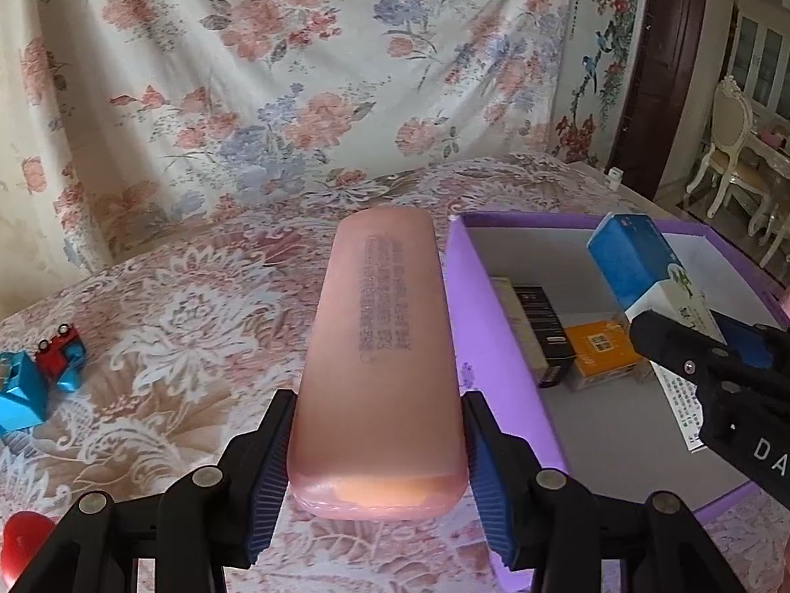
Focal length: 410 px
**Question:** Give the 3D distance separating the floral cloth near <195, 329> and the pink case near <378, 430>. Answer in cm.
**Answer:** Best guess: 30.7cm.

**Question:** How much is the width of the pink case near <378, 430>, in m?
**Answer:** Best guess: 0.044m.

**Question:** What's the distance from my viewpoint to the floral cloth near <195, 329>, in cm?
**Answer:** About 35.4cm from the camera.

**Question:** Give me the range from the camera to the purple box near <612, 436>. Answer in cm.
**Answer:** 27.1cm, roughly.

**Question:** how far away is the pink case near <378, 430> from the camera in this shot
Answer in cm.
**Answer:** Around 9.9cm.

